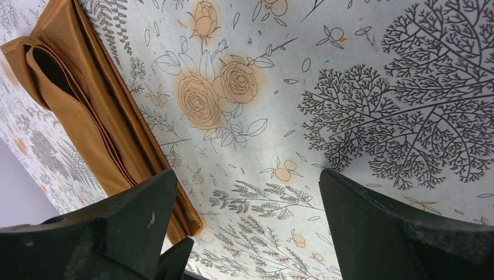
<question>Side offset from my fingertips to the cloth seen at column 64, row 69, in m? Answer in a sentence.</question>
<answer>To line the gripper up with the cloth seen at column 64, row 69, it needs to move 0.18 metres left.</answer>
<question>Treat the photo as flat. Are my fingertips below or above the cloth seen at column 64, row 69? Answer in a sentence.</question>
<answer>In the photo, the fingertips are below the cloth seen at column 64, row 69.</answer>
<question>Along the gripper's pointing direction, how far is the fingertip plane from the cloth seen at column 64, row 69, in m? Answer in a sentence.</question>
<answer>Depth-wise, along the approach, the cloth seen at column 64, row 69 lies in front of the fingers by 0.13 metres.</answer>
